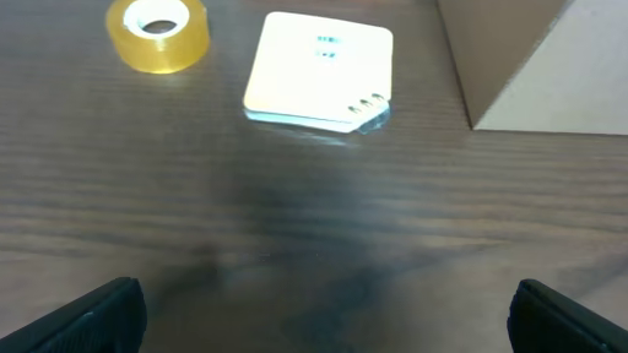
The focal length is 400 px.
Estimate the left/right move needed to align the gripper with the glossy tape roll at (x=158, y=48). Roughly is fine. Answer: That's 0.09 m to the left.
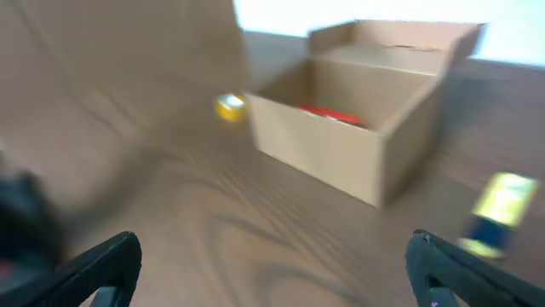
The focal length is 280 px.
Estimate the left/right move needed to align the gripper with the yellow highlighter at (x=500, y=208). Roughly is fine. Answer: That's 0.22 m to the right.
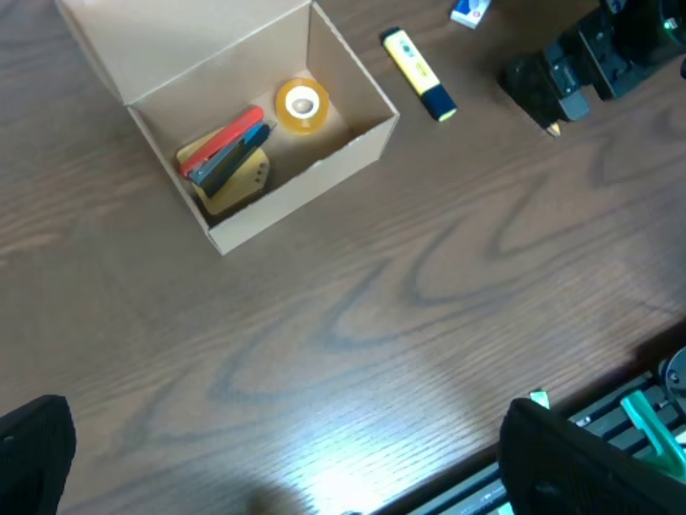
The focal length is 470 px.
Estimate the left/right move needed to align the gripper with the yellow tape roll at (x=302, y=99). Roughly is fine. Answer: That's 0.02 m to the right.
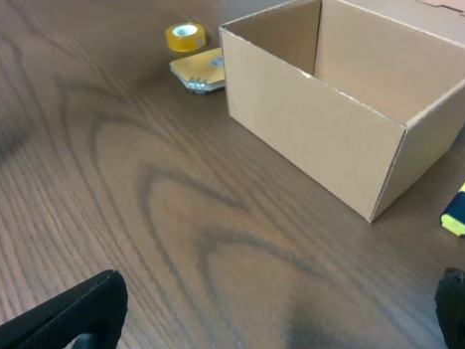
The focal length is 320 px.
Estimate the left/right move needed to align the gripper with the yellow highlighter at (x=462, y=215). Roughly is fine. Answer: That's 0.15 m to the right.
